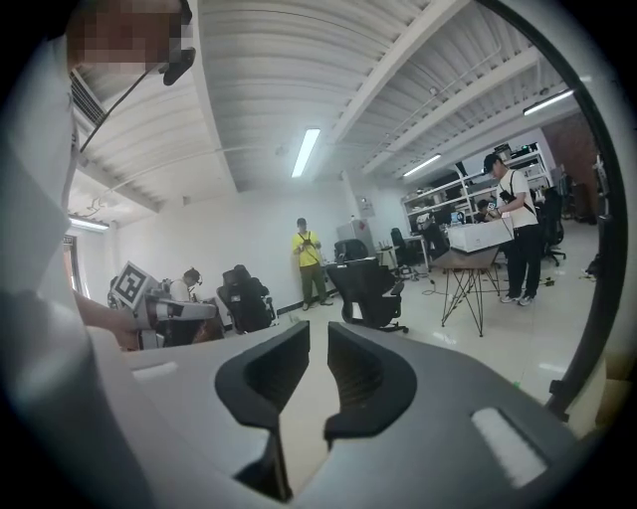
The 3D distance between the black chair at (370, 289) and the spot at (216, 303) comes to nine feet.
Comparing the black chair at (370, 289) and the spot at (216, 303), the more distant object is the spot at (216, 303).
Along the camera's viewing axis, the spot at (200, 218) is eight feet out.
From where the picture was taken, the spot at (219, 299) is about eight feet away.
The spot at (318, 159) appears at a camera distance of nine feet.
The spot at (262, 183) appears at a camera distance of ten feet.
